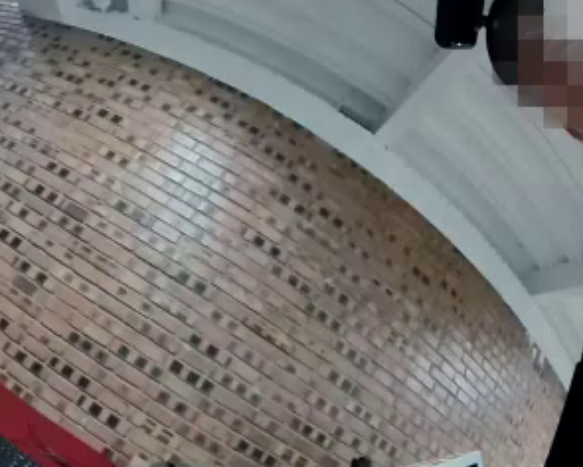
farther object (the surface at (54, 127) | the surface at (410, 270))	surface at (410, 270)
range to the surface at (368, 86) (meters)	1.8
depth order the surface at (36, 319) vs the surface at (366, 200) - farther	surface at (366, 200)
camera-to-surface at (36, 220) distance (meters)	0.9
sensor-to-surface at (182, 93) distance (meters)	1.4
